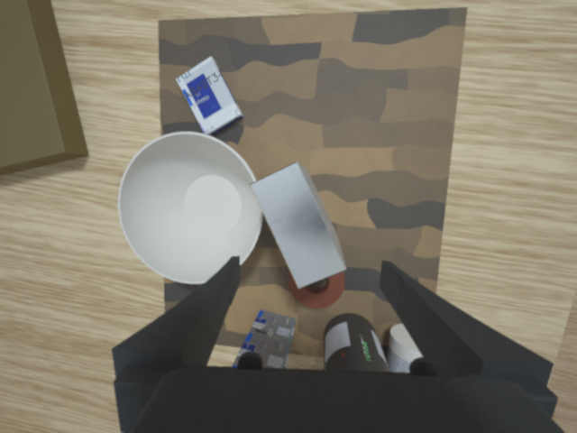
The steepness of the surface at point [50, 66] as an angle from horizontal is 90 degrees.
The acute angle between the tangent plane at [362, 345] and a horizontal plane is 90 degrees.
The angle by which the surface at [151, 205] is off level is 56 degrees.
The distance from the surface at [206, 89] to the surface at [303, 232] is 0.23 meters.
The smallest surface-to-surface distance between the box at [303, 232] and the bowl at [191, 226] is 0.01 meters.
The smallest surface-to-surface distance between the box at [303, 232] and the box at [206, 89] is 0.09 meters.
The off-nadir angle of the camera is 10 degrees.
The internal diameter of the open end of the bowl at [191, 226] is 0.16 meters.
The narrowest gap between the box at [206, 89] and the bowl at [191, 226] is 0.03 meters.
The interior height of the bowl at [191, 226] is 0.06 meters.
